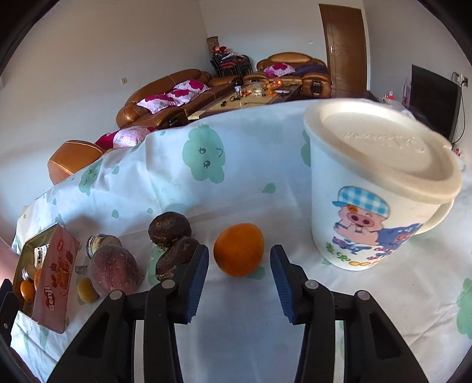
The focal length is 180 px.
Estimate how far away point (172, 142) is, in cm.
18.8
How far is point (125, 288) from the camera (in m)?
0.11
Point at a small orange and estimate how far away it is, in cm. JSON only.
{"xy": [238, 249], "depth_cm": 11.5}
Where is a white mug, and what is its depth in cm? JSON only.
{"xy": [386, 177], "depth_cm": 4.5}
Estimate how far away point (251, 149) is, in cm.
17.7
